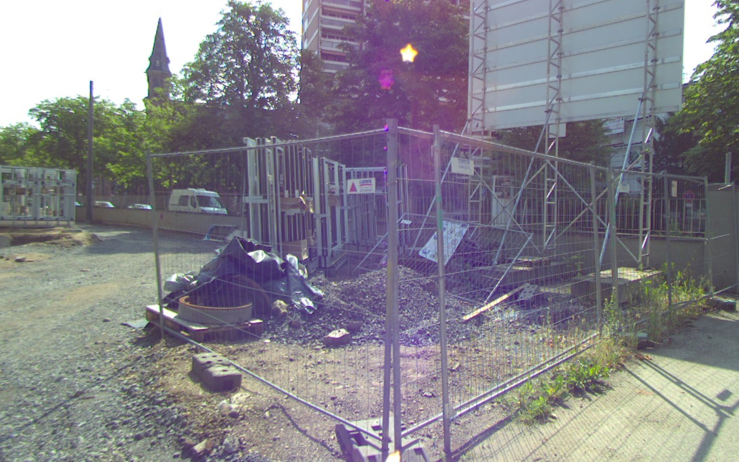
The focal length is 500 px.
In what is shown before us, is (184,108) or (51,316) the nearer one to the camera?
(51,316)

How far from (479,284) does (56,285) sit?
7870 millimetres

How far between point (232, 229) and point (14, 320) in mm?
2989

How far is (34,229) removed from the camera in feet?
67.2

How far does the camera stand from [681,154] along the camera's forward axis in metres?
30.5

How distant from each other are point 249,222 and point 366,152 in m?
35.5

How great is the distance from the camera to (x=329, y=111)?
20611 mm

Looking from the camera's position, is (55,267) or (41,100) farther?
(41,100)

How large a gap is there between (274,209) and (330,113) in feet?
41.4

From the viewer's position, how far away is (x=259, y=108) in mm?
29186

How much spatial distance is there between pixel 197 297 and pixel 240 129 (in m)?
24.1

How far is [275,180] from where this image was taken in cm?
818

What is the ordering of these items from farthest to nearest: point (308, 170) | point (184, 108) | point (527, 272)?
point (184, 108)
point (308, 170)
point (527, 272)

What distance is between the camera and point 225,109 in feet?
102

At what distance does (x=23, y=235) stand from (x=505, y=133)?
2832 centimetres

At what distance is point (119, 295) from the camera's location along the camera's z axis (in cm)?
847

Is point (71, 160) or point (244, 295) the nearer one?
point (244, 295)

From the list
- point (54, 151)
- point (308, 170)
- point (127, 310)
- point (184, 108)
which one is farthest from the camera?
point (54, 151)

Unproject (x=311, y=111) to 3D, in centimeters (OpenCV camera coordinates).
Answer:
(-332, -667, 2903)

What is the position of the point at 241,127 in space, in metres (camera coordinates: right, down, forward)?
(-6.79, -5.27, 26.79)

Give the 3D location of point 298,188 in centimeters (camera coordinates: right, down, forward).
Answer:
(-129, -75, 925)

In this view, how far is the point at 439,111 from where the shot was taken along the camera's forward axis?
1782 centimetres

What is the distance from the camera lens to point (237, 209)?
25.5 ft
